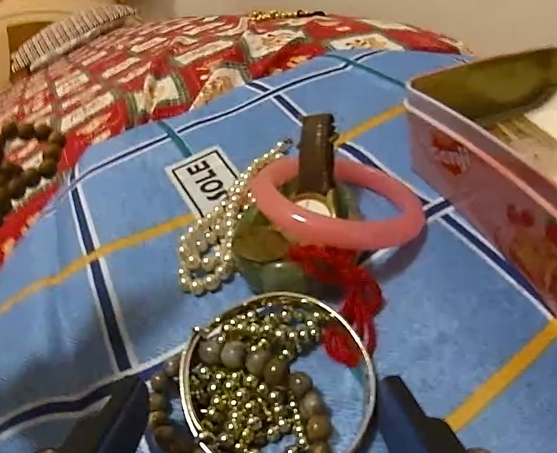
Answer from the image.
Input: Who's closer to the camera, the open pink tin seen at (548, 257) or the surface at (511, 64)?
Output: the open pink tin seen at (548, 257)
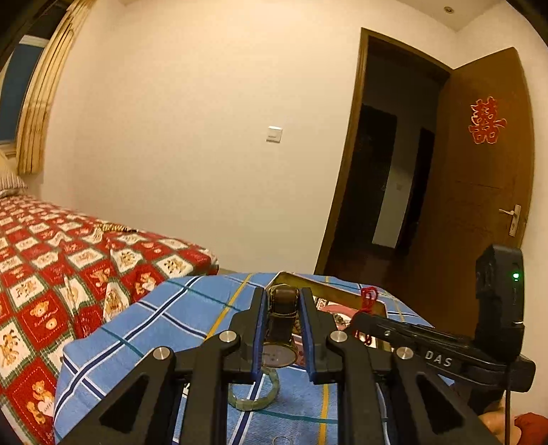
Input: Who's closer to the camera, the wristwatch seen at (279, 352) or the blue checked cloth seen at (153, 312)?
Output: the wristwatch
